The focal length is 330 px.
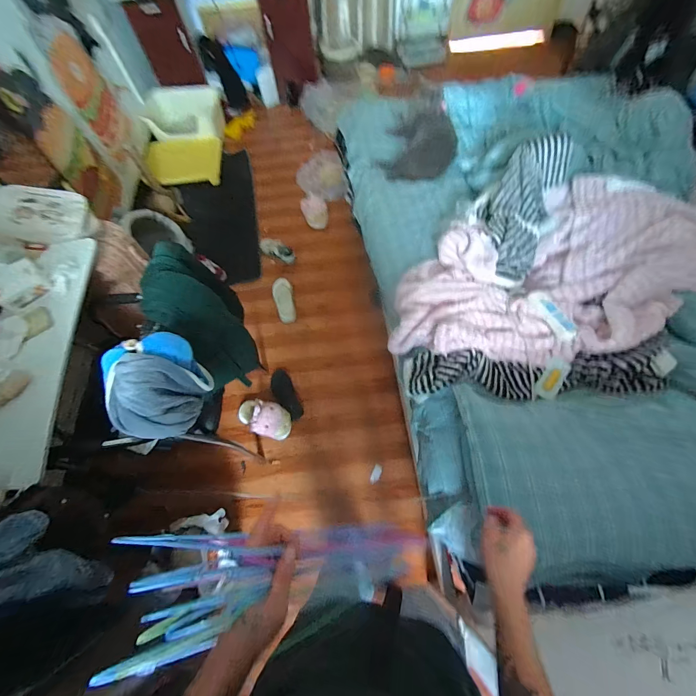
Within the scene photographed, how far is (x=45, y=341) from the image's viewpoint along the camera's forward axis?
0.885 metres

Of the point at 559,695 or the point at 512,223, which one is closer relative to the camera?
the point at 559,695

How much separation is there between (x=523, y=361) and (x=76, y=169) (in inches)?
86.07

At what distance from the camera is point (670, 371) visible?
2.563 ft

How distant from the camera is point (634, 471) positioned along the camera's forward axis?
2.328ft

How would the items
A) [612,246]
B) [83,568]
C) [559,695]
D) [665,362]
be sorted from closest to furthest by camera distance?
[559,695] → [83,568] → [665,362] → [612,246]

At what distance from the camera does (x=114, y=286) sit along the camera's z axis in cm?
117.5

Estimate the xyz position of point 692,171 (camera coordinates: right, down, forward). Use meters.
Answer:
(1.097, -0.562, 1.040)

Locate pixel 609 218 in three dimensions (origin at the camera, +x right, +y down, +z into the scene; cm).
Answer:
(75.8, -37.6, 94.7)

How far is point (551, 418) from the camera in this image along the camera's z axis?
2.606 ft

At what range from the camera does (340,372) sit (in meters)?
1.492

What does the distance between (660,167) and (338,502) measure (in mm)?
1591

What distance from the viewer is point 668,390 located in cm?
79.5

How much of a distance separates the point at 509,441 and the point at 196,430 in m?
0.878

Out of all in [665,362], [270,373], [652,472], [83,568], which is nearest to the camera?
[83,568]

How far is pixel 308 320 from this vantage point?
172.7 cm

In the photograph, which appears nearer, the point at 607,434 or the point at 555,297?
the point at 607,434

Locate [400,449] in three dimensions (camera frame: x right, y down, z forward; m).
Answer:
(0.211, 0.410, 1.324)

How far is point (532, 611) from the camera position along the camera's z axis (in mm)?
659

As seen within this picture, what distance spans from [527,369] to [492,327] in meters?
0.148

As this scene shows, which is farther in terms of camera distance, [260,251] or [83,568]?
[260,251]

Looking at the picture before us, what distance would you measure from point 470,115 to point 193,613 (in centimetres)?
173.6

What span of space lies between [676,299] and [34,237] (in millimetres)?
1895
